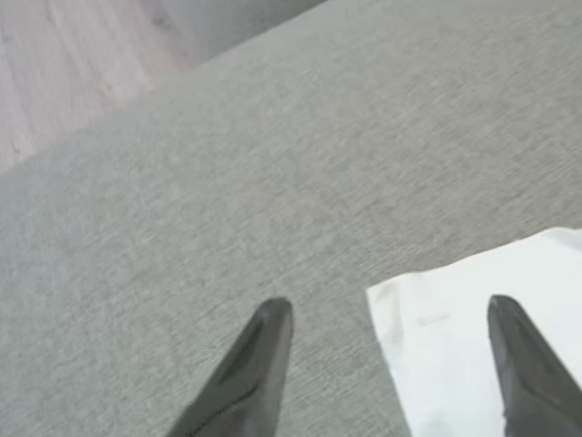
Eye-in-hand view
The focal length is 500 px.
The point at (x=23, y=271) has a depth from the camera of 219 mm.
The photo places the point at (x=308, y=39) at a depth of 256 mm.
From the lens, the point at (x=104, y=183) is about 236 mm away.
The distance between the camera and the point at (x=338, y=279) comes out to 174 mm.
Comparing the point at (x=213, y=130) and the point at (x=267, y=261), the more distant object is the point at (x=213, y=130).
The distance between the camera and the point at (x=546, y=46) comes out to 203 mm.
